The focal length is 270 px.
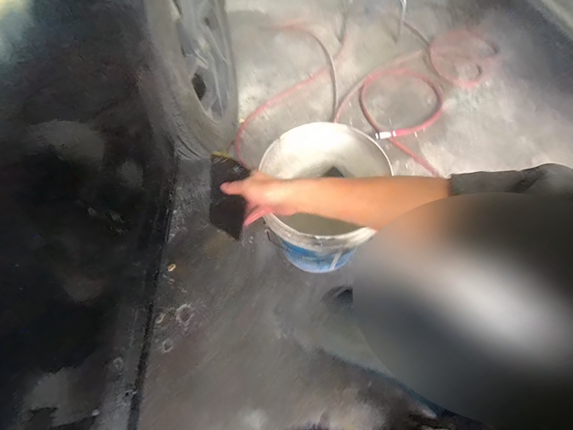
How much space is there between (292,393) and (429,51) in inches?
58.89

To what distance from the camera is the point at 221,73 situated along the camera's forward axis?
3.286 ft

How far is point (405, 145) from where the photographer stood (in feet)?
3.447

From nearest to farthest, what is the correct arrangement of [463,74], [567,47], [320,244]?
[320,244] < [567,47] < [463,74]

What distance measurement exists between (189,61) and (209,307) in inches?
28.16

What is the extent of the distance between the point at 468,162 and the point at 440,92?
13.80 inches

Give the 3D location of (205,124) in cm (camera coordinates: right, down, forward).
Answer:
(-23.2, -26.0, 77.7)

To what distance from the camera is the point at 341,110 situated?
1.155 metres

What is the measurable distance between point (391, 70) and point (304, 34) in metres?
0.477

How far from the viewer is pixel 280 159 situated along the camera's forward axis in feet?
2.286

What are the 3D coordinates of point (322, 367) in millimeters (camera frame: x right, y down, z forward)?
(102, 428, 757)

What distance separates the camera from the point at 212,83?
0.910 metres

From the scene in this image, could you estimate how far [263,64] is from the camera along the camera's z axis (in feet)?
4.232

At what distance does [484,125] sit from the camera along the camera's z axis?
3.562ft

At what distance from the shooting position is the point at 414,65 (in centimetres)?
127.9

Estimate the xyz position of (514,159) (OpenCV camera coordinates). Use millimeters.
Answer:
(869, -212, 1027)

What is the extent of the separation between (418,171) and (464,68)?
1.891 feet

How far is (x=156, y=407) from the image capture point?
0.721m

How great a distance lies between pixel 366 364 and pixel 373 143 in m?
0.460

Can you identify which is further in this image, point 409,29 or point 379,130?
point 409,29

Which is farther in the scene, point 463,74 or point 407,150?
point 463,74

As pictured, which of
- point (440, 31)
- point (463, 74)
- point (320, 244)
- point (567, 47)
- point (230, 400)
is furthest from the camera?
point (440, 31)
